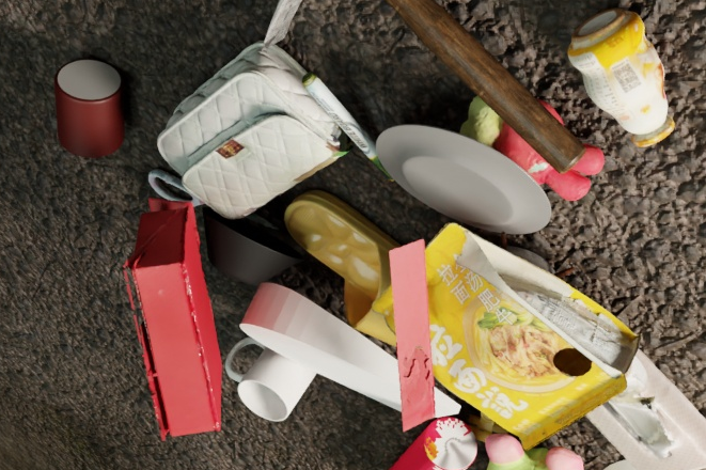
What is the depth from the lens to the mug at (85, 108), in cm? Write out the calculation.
Edges: (89, 59), (89, 158)
Real span parallel to the image plane: about 11.1 cm
Apparent span = 158 - 59 = 99 px
Focal length: about 980 px
Depth = focal length * real span / apparent span = 980 * 11.1 / 99 = 109.9 cm
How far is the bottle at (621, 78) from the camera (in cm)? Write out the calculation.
Edges: (593, 16), (656, 143)
Real span parallel to the image plane: about 11.4 cm
Apparent span = sqrt((656 - 593)^2 + (143 - 16)^2) = 142 px
Depth = focal length * real span / apparent span = 980 * 11.4 / 142 = 78.7 cm
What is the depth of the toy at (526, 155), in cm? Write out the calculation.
Edges: (469, 104), (591, 183)
Real span parallel to the image plane: about 13.0 cm
Apparent span = sqrt((591 - 469)^2 + (183 - 104)^2) = 145 px
Depth = focal length * real span / apparent span = 980 * 13.0 / 145 = 87.9 cm
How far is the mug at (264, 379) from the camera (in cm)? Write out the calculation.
Edges: (225, 358), (301, 398)
Real span parallel to the image plane: about 11.1 cm
Apparent span = sqrt((301 - 225)^2 + (398 - 358)^2) = 86 px
Depth = focal length * real span / apparent span = 980 * 11.1 / 86 = 126.5 cm
